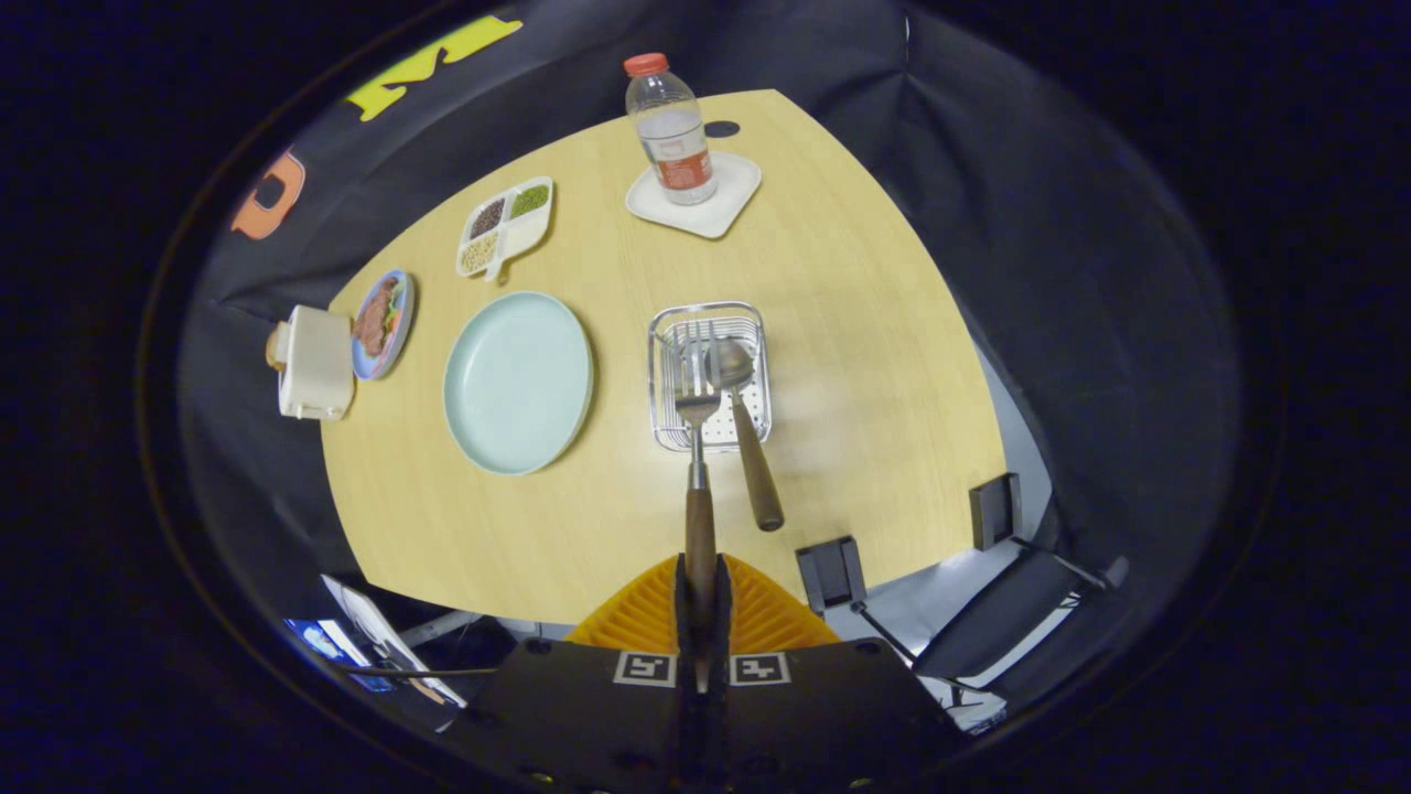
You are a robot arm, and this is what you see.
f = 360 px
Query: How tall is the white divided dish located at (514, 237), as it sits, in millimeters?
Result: Its top is 18 millimetres up.
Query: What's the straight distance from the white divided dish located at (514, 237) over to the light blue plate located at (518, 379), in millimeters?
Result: Close to 222 millimetres.
